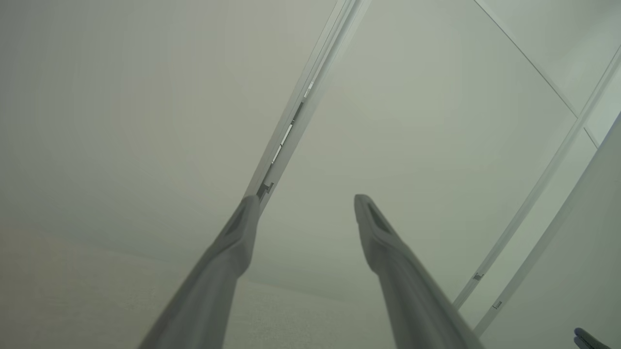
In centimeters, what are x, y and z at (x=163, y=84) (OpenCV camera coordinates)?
(-31.0, -21.6, 49.1)

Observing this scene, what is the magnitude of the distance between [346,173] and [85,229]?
65.1cm

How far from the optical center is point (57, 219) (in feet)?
1.710

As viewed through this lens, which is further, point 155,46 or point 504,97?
point 504,97

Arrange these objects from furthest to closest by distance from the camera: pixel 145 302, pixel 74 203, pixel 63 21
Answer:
pixel 74 203 → pixel 63 21 → pixel 145 302

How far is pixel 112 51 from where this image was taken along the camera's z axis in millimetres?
456

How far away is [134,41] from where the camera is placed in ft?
1.505

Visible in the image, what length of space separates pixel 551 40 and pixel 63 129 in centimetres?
127.4

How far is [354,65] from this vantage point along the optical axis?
0.555 meters

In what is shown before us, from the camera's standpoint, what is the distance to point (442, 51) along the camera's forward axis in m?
0.586

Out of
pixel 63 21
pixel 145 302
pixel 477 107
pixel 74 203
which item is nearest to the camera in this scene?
pixel 145 302

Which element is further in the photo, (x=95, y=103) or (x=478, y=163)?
(x=478, y=163)

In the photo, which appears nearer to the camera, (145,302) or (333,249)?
(145,302)

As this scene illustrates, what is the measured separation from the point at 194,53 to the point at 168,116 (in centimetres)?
14.4

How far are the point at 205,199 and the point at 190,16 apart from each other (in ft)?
1.300

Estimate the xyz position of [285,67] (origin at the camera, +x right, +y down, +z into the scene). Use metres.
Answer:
(-0.057, -0.263, 0.522)

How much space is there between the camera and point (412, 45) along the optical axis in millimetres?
569

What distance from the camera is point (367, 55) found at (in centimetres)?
55.4

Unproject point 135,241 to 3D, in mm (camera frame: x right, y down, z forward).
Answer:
(-435, 137, 580)

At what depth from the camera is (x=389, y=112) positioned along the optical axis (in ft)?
1.994

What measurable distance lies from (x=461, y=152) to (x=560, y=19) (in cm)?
48.8

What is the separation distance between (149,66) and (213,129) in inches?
6.84

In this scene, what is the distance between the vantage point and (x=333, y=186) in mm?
639
